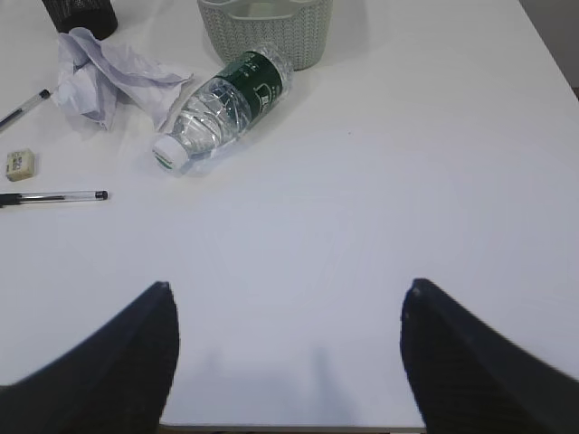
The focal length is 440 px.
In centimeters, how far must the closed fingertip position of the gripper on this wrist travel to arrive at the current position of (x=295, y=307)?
23.6

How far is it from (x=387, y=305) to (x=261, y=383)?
11.2cm

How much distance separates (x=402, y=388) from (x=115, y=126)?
390mm

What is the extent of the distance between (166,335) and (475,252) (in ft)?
1.04

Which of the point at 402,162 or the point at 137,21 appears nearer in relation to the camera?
the point at 402,162

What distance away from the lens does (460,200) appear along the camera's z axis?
404 millimetres

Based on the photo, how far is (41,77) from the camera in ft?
1.83

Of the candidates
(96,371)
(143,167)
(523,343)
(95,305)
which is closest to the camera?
(96,371)

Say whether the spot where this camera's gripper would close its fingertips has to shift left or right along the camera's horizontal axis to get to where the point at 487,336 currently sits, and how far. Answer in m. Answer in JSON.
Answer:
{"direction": "right", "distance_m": 0.039}

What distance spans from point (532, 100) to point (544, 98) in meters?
0.01

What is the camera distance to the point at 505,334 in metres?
0.33

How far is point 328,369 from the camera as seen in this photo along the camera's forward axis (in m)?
0.32

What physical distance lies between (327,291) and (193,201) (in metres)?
0.16

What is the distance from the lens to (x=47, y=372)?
0.08m

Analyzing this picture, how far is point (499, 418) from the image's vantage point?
0.07m

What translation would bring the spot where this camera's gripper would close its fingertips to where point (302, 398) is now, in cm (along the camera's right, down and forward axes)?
(0.9, 11.1, 18.8)

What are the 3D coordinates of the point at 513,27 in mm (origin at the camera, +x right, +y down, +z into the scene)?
(279, -217, 562)

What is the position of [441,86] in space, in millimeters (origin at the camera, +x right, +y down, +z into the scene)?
(169, -129, 503)

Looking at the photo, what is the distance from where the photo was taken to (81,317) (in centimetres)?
35.6

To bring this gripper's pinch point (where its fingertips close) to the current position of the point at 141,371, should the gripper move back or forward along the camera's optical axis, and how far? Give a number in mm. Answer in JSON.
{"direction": "back", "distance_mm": 27}

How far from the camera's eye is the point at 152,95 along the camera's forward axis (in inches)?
20.09

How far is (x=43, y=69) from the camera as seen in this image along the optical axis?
1.862ft

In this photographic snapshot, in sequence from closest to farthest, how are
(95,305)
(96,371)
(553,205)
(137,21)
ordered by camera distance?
(96,371) → (95,305) → (553,205) → (137,21)

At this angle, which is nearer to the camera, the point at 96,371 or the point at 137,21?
the point at 96,371

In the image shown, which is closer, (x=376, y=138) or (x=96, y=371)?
(x=96, y=371)

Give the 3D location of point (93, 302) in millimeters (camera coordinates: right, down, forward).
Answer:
(-160, 83, 363)

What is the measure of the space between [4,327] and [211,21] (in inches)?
13.88
